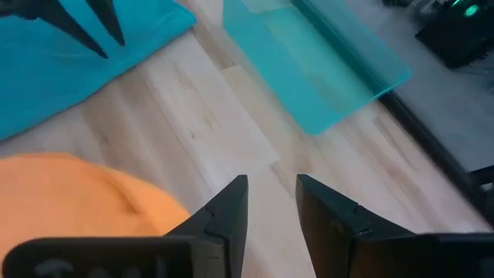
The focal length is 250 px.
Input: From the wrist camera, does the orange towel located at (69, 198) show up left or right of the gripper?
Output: For the orange towel located at (69, 198), it's left.
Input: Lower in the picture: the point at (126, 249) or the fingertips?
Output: The point at (126, 249) is lower in the picture.
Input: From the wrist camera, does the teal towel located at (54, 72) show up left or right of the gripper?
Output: For the teal towel located at (54, 72), it's left.
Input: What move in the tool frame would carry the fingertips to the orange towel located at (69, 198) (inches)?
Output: It's 7in to the left, 3in down and 4in forward in the gripper's frame.
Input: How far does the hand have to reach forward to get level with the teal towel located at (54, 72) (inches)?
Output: Around 8in to go.
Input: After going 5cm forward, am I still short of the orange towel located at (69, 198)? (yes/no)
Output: yes
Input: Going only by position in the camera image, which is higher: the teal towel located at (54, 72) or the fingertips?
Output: The teal towel located at (54, 72) is higher in the camera image.
